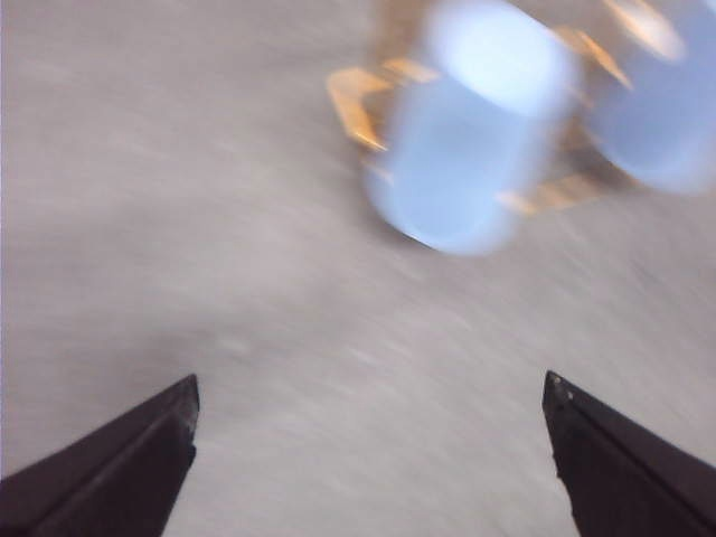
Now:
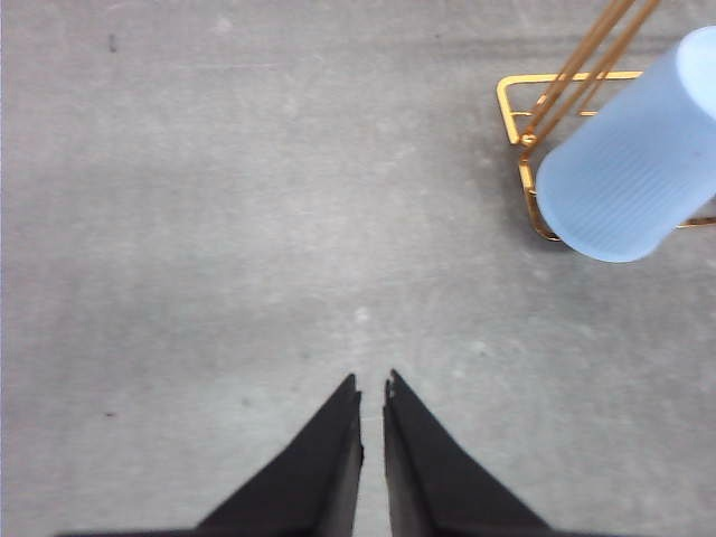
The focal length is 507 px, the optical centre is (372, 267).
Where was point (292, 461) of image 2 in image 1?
on the gripper
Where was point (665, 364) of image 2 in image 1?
[533, 337]
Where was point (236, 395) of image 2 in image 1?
hidden
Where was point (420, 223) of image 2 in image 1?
[280, 240]
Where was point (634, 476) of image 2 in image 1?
[517, 450]
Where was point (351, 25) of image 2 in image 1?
[186, 50]
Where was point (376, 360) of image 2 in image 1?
[249, 387]
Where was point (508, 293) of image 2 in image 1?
[376, 295]
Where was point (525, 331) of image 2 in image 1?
[397, 330]
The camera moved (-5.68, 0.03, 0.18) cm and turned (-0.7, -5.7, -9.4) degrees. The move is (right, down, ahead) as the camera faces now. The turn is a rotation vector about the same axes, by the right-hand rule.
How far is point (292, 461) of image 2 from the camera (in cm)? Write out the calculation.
In image 1: it moves with the camera, so can't triangulate
Depth by eye: about 8.5 cm
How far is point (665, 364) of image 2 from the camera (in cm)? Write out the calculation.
In image 1: (533, 337)
Lens distortion: small
Corrected for the turn = (533, 337) rotated by (0.7, 5.7, 9.4) degrees = (576, 364)
Parallax in x = 576 - 665 = -89 px
Pixels from centre = 576 - 372 = 204 px
Depth = (focal length * move right - pixels from centre * move ahead) / parallax = (507 * (-5.68) - 204 * 0.18) / (-89) = (-2879.76 - 36.72) / (-89) = -2916.48 / (-89) = 32.8 cm
